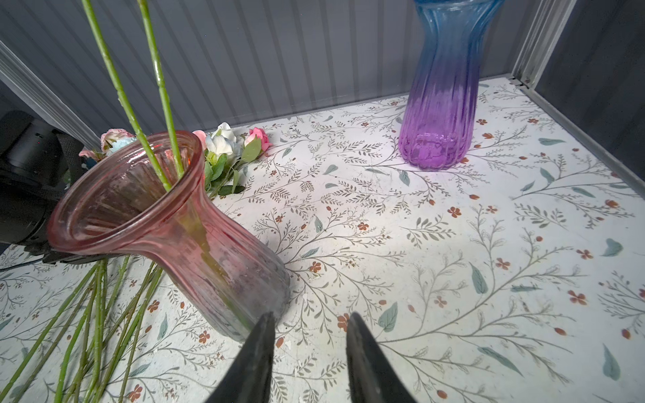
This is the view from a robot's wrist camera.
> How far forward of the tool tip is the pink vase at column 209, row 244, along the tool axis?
About 7.6 cm
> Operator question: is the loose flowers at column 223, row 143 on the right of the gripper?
No
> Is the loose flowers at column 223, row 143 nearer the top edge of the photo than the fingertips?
Yes
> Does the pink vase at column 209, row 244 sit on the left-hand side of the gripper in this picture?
Yes
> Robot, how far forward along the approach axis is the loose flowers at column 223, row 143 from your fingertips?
About 38.5 cm
